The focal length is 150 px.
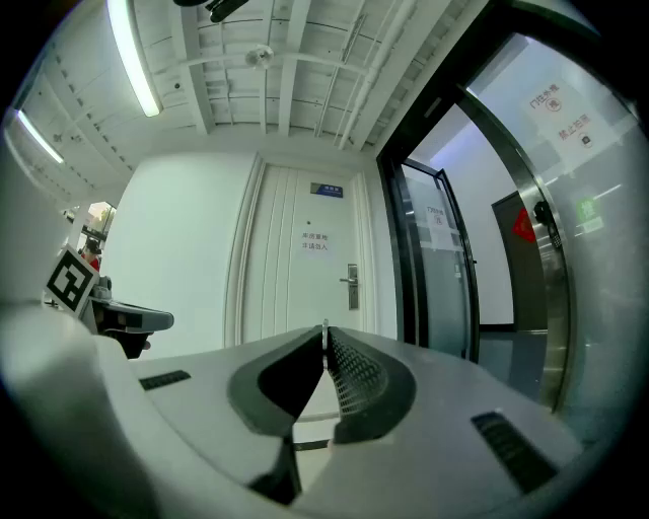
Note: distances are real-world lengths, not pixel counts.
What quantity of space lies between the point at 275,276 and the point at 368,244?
735mm

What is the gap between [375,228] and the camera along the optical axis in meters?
1.260

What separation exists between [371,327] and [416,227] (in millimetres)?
871

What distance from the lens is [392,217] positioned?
4.145ft

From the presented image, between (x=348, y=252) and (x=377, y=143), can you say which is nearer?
(x=348, y=252)

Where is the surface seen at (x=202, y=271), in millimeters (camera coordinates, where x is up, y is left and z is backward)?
(-101, 811, -840)

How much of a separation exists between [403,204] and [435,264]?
0.571 m

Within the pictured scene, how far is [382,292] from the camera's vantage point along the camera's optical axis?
112.2 centimetres

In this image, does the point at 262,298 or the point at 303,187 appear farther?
the point at 303,187

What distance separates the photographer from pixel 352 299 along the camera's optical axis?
108.1 centimetres

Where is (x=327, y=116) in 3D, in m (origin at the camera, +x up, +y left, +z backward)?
(1.460, -0.007, -1.271)

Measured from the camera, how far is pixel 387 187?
1.348 metres

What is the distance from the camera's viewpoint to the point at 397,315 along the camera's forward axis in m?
1.105

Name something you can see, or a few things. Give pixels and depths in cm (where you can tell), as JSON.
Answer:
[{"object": "key", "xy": [326, 327]}, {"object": "door lock", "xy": [351, 286], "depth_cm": 110.7}]

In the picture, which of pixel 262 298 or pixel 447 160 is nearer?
pixel 262 298

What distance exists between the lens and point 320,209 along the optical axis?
1.214 metres

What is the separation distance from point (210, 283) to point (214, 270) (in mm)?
89

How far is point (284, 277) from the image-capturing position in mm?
1011
